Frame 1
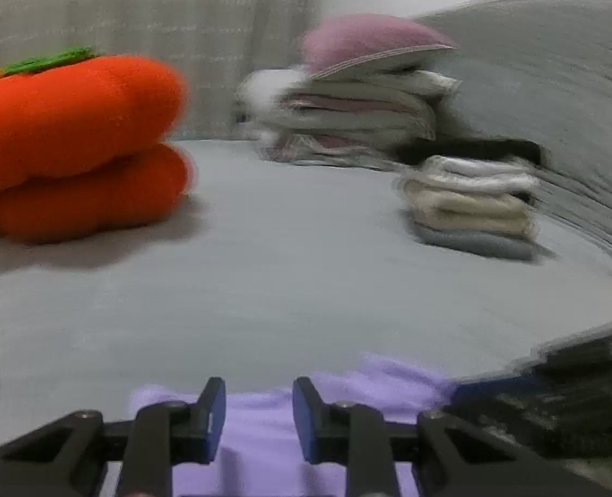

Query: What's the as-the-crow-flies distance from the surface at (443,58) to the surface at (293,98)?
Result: approx 61.6 centimeters
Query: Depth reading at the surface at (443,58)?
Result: About 122.7 centimeters from the camera.
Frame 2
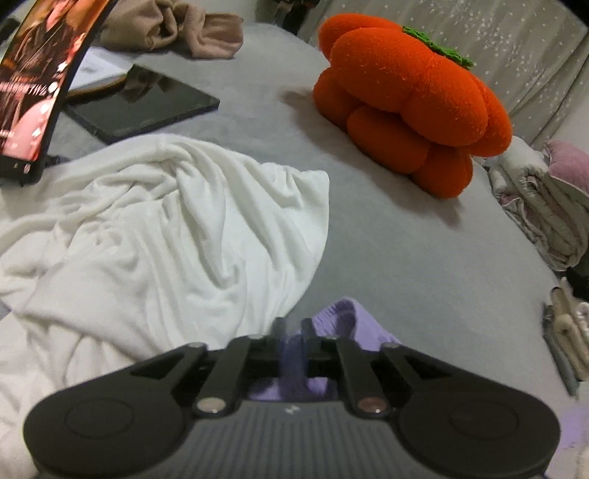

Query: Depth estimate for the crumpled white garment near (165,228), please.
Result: 14.4 centimeters or so.
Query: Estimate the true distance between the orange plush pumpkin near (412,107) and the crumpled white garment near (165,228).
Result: Just about 30.5 centimeters.
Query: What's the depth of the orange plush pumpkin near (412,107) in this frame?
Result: About 27.5 centimeters from the camera.
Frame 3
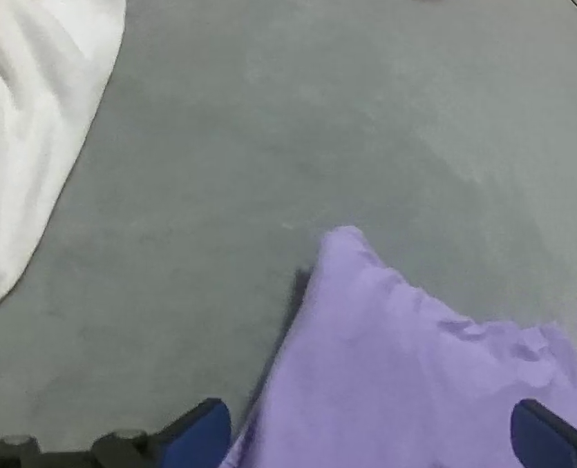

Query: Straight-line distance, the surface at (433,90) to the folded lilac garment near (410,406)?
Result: I'd say 21.6 centimeters.
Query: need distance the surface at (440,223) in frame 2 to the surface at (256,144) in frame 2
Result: My estimate is 27.7 centimeters.
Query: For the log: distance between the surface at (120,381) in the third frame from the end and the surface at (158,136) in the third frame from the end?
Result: It comes to 32.3 centimeters.
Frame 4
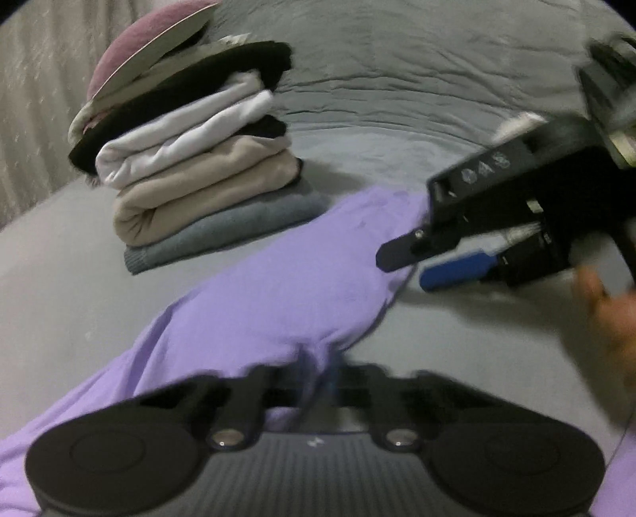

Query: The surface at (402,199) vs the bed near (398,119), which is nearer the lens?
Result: The surface at (402,199) is closer.
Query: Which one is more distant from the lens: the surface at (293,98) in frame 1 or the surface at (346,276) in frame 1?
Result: Farther: the surface at (293,98) in frame 1
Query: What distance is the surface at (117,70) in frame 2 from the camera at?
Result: Approximately 23.7 centimeters.
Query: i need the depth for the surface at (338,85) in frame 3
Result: The camera is 25.5 centimeters from the surface at (338,85) in frame 3.
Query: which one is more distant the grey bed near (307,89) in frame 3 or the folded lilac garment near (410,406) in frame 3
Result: The grey bed lies farther out.
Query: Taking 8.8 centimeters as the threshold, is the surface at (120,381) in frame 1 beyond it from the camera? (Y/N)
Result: Y.
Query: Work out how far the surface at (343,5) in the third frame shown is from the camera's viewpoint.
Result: Close to 30.2 centimeters.
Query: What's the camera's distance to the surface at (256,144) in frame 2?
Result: The depth is 27.0 centimeters.
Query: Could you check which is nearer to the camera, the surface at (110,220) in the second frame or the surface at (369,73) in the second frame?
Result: The surface at (110,220) in the second frame sits closer.
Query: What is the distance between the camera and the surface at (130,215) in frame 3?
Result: 16.3 centimeters or so.
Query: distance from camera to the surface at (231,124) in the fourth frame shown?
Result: Around 21.6 centimeters.
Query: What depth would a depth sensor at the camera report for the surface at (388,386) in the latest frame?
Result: About 8.3 centimeters from the camera.
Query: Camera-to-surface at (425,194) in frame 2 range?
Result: Around 40.1 centimeters.
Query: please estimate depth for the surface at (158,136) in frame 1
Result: I'd estimate 44.7 centimeters.
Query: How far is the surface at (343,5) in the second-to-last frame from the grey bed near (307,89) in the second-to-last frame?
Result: Estimated: 10.0 centimeters.
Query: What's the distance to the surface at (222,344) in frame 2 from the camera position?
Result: Maybe 13.3 centimeters.
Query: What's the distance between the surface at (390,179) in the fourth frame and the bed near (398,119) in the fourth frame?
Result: Somewhere around 21.1 centimeters.
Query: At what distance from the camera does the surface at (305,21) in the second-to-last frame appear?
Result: The depth is 26.9 centimeters.
